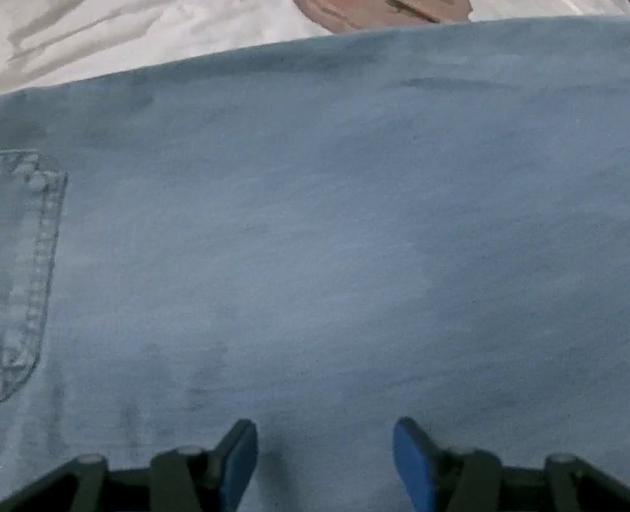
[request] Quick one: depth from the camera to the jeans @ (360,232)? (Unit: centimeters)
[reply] 19.0
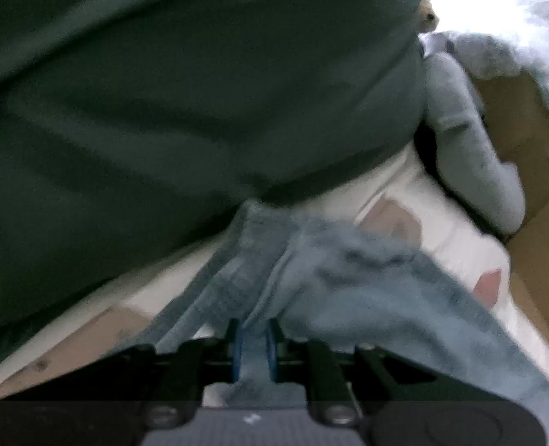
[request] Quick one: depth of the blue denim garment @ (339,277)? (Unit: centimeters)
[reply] 24.1
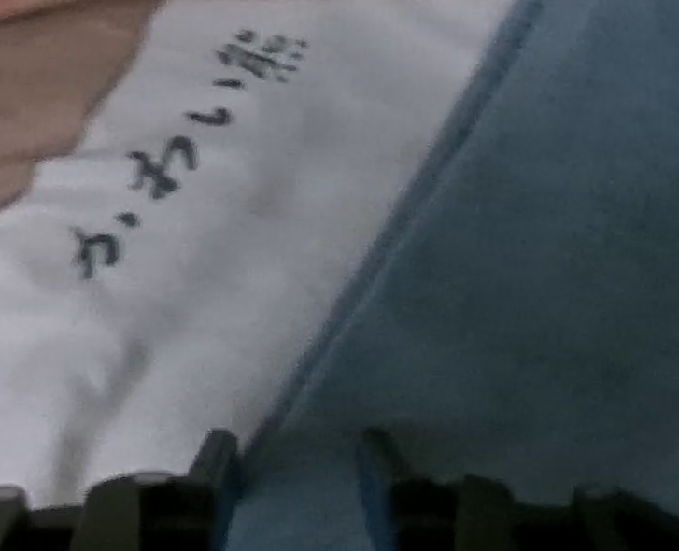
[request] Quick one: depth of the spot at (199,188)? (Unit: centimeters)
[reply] 17.6
